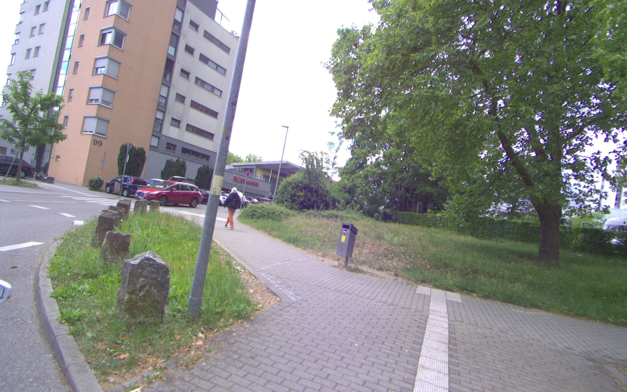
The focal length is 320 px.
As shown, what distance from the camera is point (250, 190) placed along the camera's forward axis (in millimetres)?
48185

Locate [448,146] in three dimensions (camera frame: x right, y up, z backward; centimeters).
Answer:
(518, 220, -1253)

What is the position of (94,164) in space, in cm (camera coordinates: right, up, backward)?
(-2046, 358, -2985)

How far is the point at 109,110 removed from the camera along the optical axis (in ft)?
99.5

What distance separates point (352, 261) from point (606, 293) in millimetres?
6340

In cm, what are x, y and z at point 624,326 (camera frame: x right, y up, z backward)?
(612, -231, -637)

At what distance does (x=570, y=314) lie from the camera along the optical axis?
6674mm

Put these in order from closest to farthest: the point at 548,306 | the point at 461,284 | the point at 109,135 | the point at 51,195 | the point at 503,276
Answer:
the point at 548,306, the point at 461,284, the point at 503,276, the point at 51,195, the point at 109,135

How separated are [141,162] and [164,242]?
23765 millimetres

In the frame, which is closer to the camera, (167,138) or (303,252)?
(303,252)

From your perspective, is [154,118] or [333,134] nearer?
[333,134]

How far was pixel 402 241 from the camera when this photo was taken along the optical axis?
13.5 metres

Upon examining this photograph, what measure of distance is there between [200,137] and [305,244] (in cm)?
3265

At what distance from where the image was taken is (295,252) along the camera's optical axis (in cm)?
989

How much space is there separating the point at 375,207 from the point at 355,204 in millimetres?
6899

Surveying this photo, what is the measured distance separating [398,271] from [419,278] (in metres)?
0.77

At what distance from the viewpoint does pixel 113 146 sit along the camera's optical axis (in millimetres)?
31047

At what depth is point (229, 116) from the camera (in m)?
3.64

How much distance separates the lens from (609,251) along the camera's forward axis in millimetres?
16069

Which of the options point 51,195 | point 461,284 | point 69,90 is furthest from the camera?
point 69,90

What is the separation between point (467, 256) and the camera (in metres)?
11.5

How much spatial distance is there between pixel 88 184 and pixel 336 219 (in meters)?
19.4
